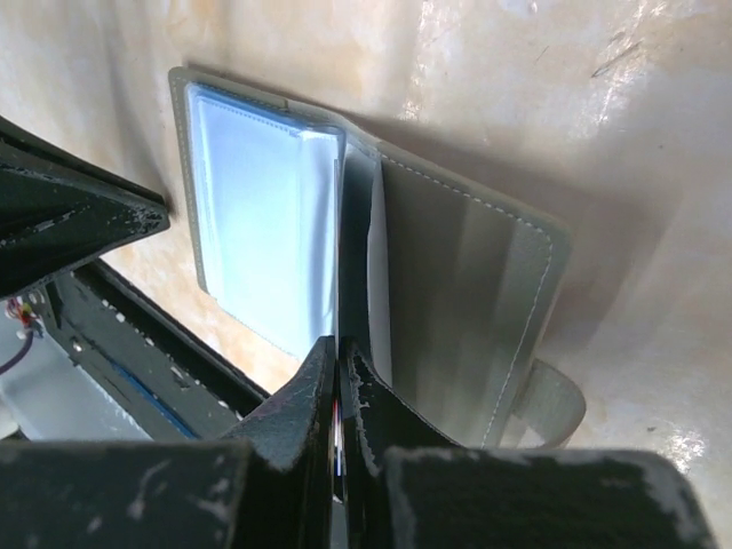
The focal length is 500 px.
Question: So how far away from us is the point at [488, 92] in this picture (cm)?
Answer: 12.2 centimetres

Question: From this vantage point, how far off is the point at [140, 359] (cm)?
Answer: 34.6 centimetres

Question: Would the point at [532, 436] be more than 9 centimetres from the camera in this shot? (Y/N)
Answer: Y

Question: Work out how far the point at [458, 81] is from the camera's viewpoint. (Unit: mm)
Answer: 126 millimetres

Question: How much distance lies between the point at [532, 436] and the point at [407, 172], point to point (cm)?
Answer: 9.0 centimetres

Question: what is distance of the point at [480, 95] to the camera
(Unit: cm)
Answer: 12.4 centimetres

